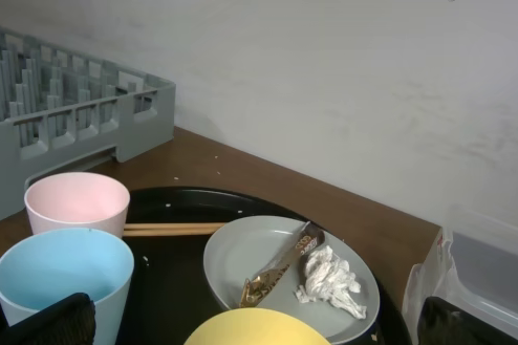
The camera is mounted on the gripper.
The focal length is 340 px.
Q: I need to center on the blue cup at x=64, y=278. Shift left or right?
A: left
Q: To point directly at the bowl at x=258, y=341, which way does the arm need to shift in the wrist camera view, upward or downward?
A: down
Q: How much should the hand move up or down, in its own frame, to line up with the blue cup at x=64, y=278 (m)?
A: 0.090 down
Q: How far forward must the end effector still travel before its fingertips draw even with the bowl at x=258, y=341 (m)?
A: 0.117
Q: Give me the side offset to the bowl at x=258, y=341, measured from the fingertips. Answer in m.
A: 0.002 to the right
